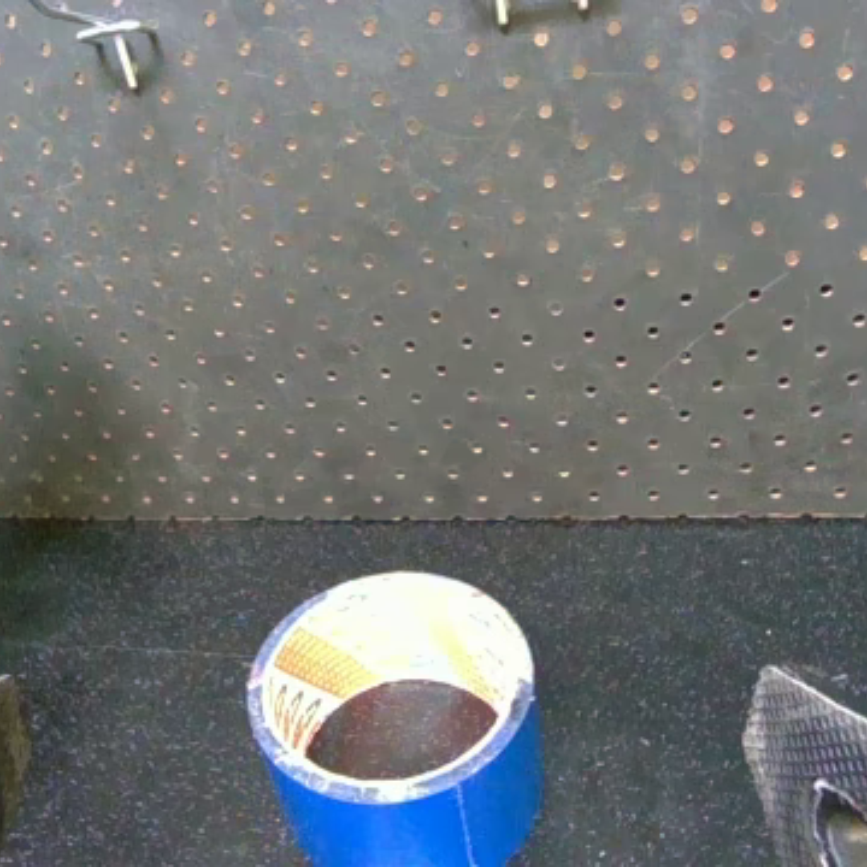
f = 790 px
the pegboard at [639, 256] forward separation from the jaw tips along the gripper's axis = 23.6cm
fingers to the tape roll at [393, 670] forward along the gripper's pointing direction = 14.9cm
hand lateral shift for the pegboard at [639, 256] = 9.5cm right
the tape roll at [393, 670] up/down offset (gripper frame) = 14.5cm down
